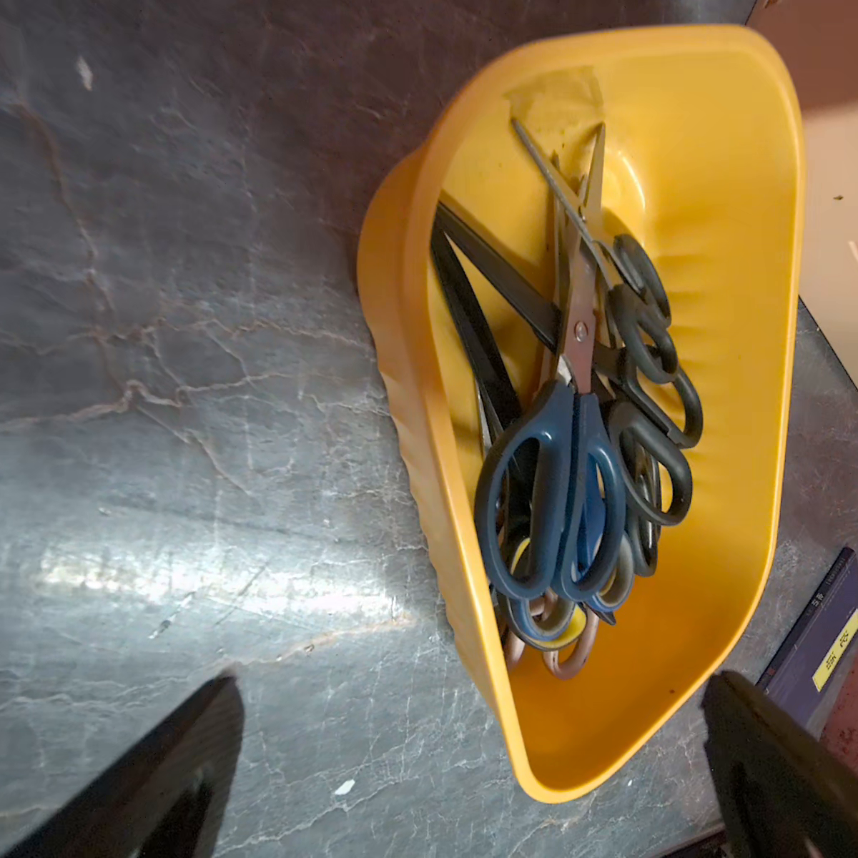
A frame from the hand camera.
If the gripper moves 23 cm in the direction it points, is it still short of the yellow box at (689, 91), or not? no
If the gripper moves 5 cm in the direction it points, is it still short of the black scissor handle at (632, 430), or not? yes
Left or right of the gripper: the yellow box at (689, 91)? right
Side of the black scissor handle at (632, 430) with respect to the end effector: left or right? right
